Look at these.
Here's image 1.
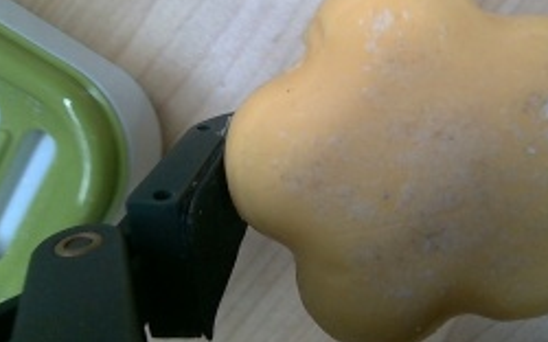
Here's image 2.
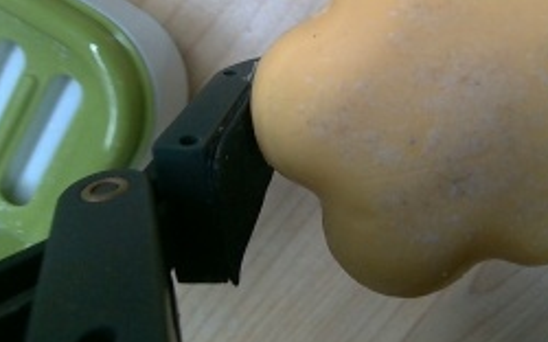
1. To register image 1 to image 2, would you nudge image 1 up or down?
Up.
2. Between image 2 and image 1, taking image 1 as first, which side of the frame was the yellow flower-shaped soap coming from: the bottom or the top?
The bottom.
